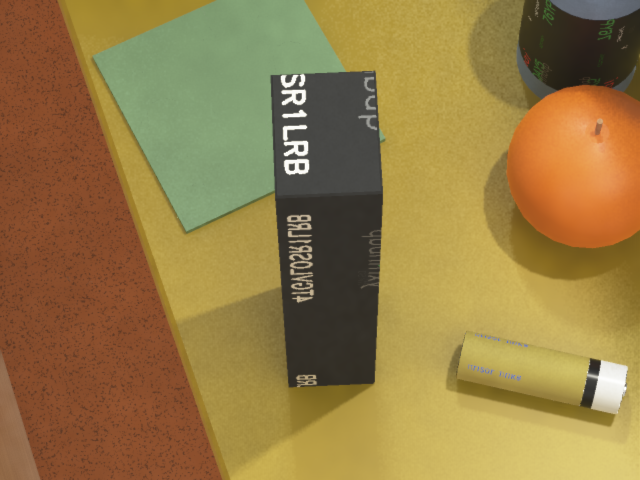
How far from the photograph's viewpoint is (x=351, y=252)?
734 mm

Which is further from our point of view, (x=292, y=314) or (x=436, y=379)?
(x=436, y=379)

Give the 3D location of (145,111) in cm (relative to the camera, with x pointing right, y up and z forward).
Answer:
(-7.9, 5.8, 91.7)

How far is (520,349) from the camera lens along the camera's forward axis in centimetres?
85.0

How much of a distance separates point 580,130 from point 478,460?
0.146 m

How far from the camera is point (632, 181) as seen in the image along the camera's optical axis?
2.755 ft

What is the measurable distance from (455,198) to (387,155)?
37 mm

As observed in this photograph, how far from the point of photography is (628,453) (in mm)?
852

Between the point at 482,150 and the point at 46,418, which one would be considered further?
the point at 46,418

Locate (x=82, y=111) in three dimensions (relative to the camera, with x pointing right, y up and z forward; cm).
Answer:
(-21.0, 11.4, 177.9)

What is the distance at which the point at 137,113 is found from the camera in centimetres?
91.6

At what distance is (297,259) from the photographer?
0.738 m

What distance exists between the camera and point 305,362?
83.7 cm

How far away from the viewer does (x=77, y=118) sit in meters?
1.777

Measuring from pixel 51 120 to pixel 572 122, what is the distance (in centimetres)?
99.4

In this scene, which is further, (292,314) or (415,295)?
(415,295)

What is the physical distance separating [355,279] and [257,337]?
0.127 meters
